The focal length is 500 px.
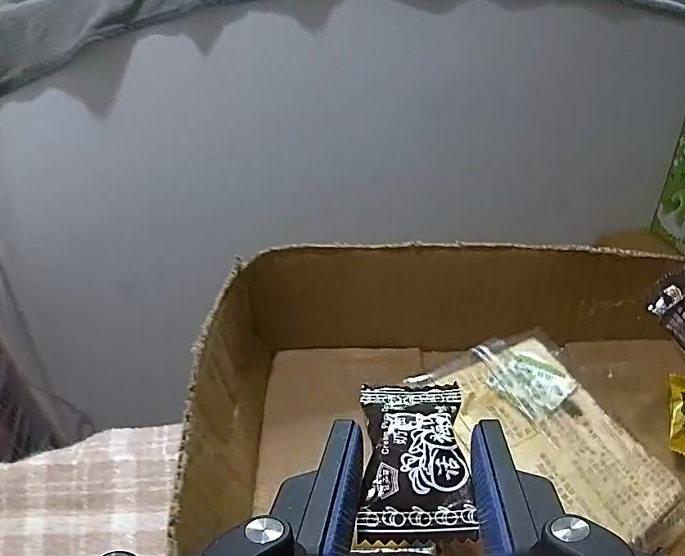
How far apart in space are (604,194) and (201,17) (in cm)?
66.9

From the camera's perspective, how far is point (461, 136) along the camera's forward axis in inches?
24.94

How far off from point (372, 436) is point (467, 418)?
0.077 m

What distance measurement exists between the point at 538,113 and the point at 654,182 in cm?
32.1

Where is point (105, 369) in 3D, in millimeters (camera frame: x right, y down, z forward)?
(-366, 132, 703)

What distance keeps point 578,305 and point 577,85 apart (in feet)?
1.686

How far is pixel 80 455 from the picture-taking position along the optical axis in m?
0.215

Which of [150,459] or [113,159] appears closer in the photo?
[150,459]

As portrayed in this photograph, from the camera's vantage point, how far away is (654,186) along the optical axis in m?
0.776

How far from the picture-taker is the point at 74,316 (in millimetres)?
641

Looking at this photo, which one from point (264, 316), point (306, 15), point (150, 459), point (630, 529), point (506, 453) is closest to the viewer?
point (506, 453)

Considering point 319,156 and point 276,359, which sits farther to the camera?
point 319,156

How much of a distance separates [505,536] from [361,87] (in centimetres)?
56.0

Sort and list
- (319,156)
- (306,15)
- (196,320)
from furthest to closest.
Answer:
(196,320) > (319,156) > (306,15)

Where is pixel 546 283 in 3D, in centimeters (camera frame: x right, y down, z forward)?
(10.4, 0.2, 24.4)

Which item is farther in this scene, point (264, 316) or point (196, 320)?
point (196, 320)

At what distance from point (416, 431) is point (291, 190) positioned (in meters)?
0.529

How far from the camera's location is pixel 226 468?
18.2 cm

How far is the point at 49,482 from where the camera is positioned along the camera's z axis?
201 millimetres

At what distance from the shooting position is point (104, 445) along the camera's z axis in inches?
8.84

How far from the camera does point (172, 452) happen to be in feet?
0.730

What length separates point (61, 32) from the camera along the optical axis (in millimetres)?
434

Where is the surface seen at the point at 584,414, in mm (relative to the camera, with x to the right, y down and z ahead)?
(99, 56, 184)
